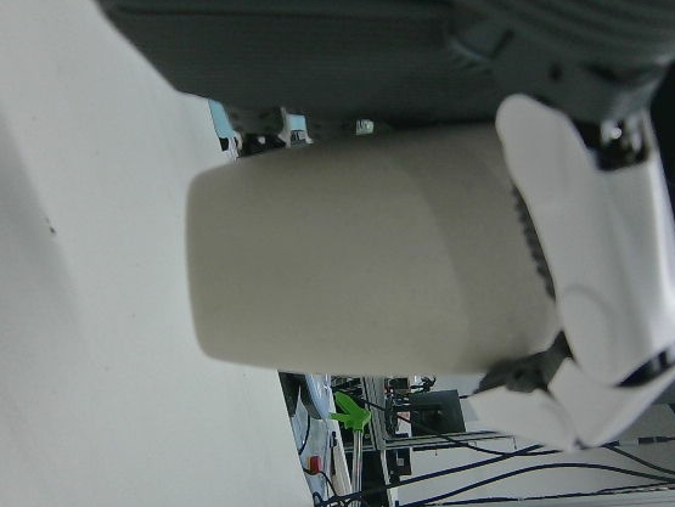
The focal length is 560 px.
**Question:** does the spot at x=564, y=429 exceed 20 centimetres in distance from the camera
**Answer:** No

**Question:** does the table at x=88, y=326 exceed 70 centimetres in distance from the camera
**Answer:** No

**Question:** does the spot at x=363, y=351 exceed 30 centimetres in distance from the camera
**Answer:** No

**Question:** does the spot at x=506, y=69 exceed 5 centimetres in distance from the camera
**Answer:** Yes

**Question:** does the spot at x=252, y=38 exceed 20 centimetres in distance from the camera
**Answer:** No

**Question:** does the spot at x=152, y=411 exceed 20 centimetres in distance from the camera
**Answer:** Yes

